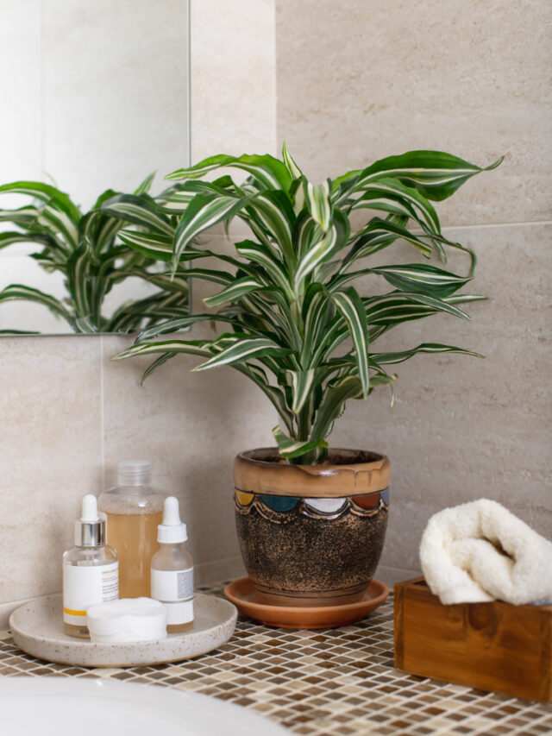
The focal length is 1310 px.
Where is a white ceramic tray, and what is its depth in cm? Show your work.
Pixel: (85, 653)
Edge pixels: (13, 636), (232, 632)
Size in pixels = sqrt((232 - 13)^2 + (636 - 632)^2) = 219 px
Actual size: about 16.1 cm
Depth = focal length * actual size / size in pixels = 1310 * 16.1 / 219 = 96.3 cm
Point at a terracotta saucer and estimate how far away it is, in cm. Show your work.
Pixel: (302, 615)
Edge pixels: (226, 596), (379, 605)
Size in pixels = sqrt((379 - 226)^2 + (605 - 596)^2) = 153 px
Actual size: about 12.1 cm
Depth = focal length * actual size / size in pixels = 1310 * 12.1 / 153 = 103.6 cm
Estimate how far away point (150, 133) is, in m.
1.119
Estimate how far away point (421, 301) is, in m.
1.009
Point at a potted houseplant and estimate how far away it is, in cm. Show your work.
Pixel: (311, 342)
Edge pixels: (284, 146), (301, 605)
Size in pixels = sqrt((301 - 284)^2 + (605 - 146)^2) = 459 px
Actual size: about 35.7 cm
Depth = focal length * actual size / size in pixels = 1310 * 35.7 / 459 = 101.9 cm
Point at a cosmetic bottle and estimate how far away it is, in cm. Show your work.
Pixel: (87, 569)
Edge pixels: (80, 635), (96, 499)
Size in pixels = sqrt((96 - 80)^2 + (635 - 499)^2) = 137 px
Actual size: about 10.3 cm
Depth = focal length * actual size / size in pixels = 1310 * 10.3 / 137 = 98.5 cm
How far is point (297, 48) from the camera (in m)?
1.212
